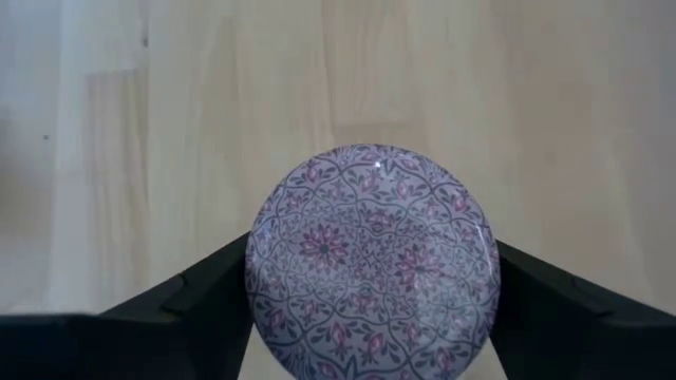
(1) Please estimate the fingertips' distance from the round pink candle tin at (372, 259).
Solution: 3 cm
